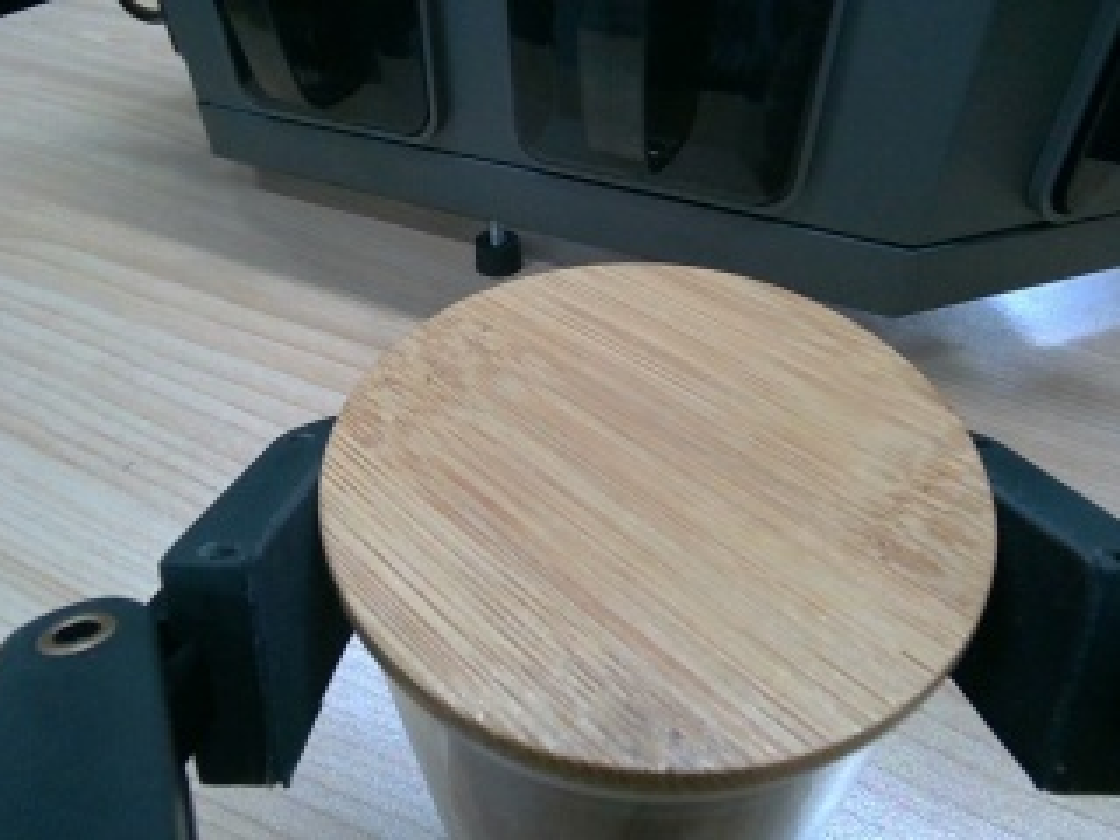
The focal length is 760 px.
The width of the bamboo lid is 53 mm.
